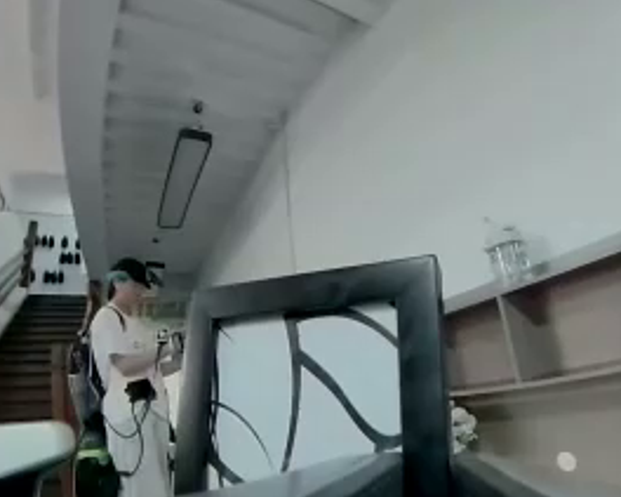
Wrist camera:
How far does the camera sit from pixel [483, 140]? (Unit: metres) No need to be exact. Around 0.9m.
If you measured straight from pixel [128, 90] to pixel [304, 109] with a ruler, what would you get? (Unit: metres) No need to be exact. Around 1.1m.
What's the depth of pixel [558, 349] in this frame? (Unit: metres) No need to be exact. Around 0.7m.
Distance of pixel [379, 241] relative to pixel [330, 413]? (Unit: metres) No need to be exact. Around 1.3m.
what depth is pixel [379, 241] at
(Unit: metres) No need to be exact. Around 1.4m.
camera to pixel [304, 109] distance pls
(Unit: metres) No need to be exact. Around 2.2m.
